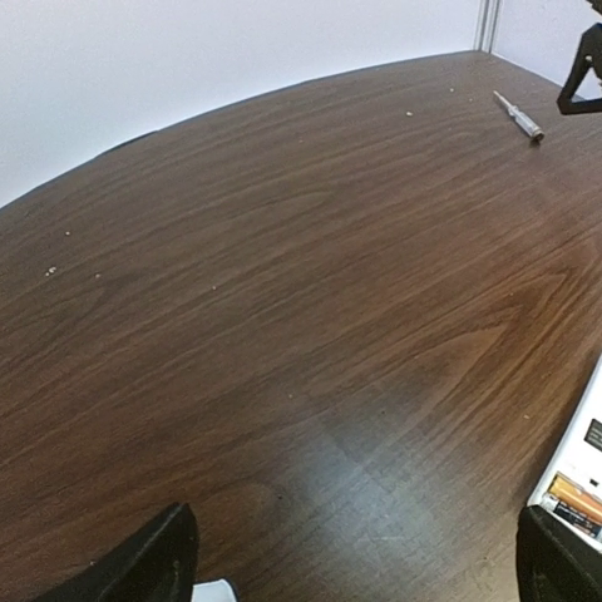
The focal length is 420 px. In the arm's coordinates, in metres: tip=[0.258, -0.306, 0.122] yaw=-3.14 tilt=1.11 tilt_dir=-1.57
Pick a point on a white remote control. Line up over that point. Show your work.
White remote control: pixel (587, 485)
Spot straight below the gripper: (352, 568)
Gap right in the image ≈ 0.125 m
Gap up in the image ≈ 0.031 m
Image right, in the arm's axes = (cos(yaw), sin(yaw)) = (cos(-3.14), sin(-3.14)) = (-1.000, -0.002)
Image up, in the arm's axes = (-sin(yaw), cos(yaw)) = (0.002, -1.000)
Move = gap right × image right + gap up × image up = 0.125 × (-1.000, -0.002) + 0.031 × (0.002, -1.000) = (-0.125, -0.031) m
Goal = tip + move = (0.258, -0.306) + (-0.125, -0.031) = (0.133, -0.337) m
Distance to move = √((-0.125)² + (-0.031)²) = 0.129 m
Lined up to begin with (within 0.02 m)? 0.129 ≥ 0.02, so no
